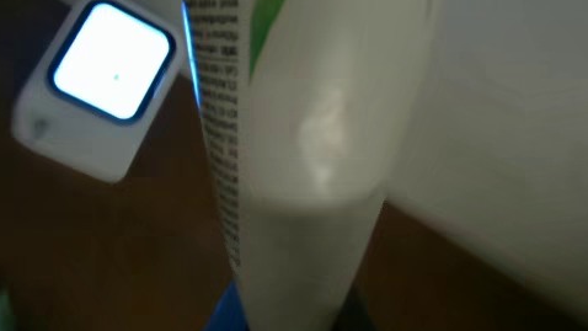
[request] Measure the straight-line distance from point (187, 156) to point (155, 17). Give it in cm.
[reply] It's about 13 centimetres.
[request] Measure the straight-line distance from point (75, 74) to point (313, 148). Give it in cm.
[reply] It's about 29 centimetres.
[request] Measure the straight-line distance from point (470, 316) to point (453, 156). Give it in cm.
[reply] It's about 22 centimetres.
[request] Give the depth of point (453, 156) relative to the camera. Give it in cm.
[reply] The depth is 40 centimetres.
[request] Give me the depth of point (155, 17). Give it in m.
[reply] I'd estimate 0.31 metres.
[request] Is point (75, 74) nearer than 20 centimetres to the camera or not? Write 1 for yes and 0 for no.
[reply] 0
